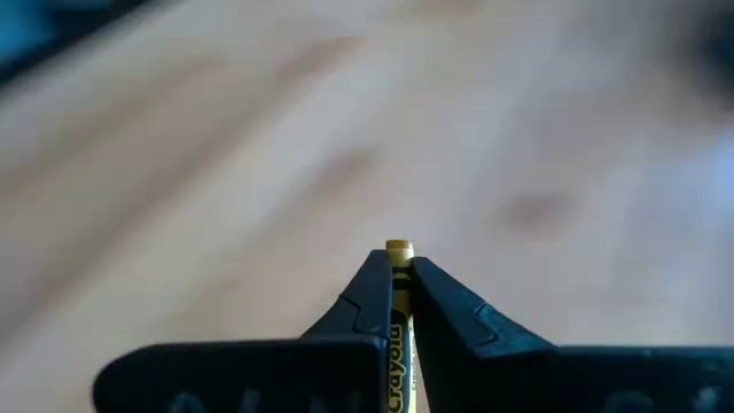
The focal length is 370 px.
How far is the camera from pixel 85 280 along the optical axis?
0.507ft

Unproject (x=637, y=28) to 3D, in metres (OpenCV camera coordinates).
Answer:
(0.211, -0.144, 0.297)

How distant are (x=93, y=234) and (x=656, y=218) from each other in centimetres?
30.5

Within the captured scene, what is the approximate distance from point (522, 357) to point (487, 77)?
0.232 m

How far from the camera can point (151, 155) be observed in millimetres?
180

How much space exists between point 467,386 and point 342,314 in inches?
0.96

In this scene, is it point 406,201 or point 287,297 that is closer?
point 287,297

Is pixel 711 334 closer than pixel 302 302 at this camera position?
No

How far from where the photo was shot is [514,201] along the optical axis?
213 mm

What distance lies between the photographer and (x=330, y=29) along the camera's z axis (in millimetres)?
232

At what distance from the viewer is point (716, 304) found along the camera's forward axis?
21.4 centimetres

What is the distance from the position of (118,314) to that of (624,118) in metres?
0.315

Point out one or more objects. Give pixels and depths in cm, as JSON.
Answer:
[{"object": "yellow crayon", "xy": [398, 258], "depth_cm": 10.0}]

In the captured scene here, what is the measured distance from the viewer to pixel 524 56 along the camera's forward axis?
0.848 feet

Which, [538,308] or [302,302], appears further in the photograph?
[538,308]

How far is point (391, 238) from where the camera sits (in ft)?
0.621

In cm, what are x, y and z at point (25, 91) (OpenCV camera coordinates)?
(-16.9, -5.6, 17.8)

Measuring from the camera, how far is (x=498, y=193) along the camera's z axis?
21.3cm
